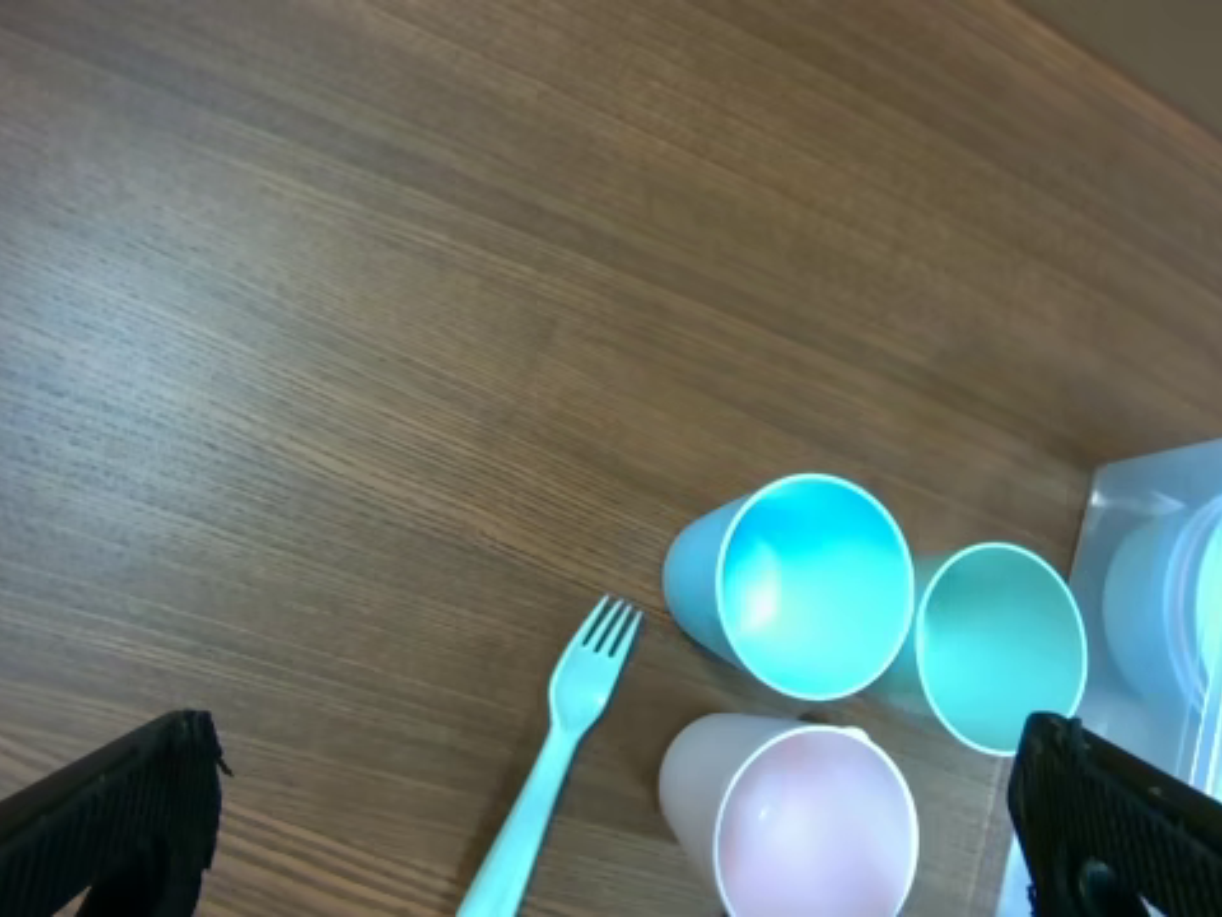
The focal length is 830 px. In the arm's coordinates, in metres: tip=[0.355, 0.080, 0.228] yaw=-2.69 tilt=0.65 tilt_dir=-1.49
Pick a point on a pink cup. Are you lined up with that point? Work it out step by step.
Pink cup: at (790, 816)
Spot straight below the gripper: (451, 627)
Offset right in the image ≈ 0.115 m
Offset up in the image ≈ -0.063 m
Image right, in the arm's axes = (cos(yaw), sin(yaw)) = (cos(-2.69), sin(-2.69)) = (-0.900, -0.436)
Image up, in the arm's axes = (-sin(yaw), cos(yaw)) = (0.436, -0.900)
Move = offset right × image right + offset up × image up = 0.115 × (-0.900, -0.436) + (-0.063) × (0.436, -0.900) = (-0.131, 0.007) m
Goal = tip + move = (0.355, 0.080) + (-0.131, 0.007) = (0.224, 0.087) m
Length of the move = √((-0.131)² + 0.007²) = 0.131 m
Lined up (within 0.02 m)? 0.131 ≥ 0.02, so no
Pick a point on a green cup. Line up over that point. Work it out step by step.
Green cup: at (989, 666)
Spot straight below the gripper: (451, 627)
Offset right in the image ≈ 0.211 m
Offset up in the image ≈ -0.014 m
Image right, in the arm's axes = (cos(yaw), sin(yaw)) = (cos(-2.69), sin(-2.69)) = (-0.900, -0.436)
Image up, in the arm's axes = (-sin(yaw), cos(yaw)) = (0.436, -0.900)
Move = offset right × image right + offset up × image up = 0.211 × (-0.900, -0.436) + (-0.014) × (0.436, -0.900) = (-0.196, -0.079) m
Goal = tip + move = (0.355, 0.080) + (-0.196, -0.079) = (0.159, 0.001) m
Length of the move = √((-0.196)² + (-0.079)²) = 0.211 m
Already lined up (within 0.02 m)? 0.211 ≥ 0.02, so no
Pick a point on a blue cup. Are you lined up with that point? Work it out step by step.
Blue cup: at (790, 564)
Spot straight below the gripper: (451, 627)
Offset right in the image ≈ 0.140 m
Offset up in the image ≈ 0.027 m
Image right, in the arm's axes = (cos(yaw), sin(yaw)) = (cos(-2.69), sin(-2.69)) = (-0.900, -0.436)
Image up, in the arm's axes = (-sin(yaw), cos(yaw)) = (0.436, -0.900)
Move = offset right × image right + offset up × image up = 0.140 × (-0.900, -0.436) + 0.027 × (0.436, -0.900) = (-0.114, -0.085) m
Goal = tip + move = (0.355, 0.080) + (-0.114, -0.085) = (0.241, -0.005) m
Length of the move = √((-0.114)² + (-0.085)²) = 0.142 m
Lined up (within 0.02 m)? 0.142 ≥ 0.02, so no
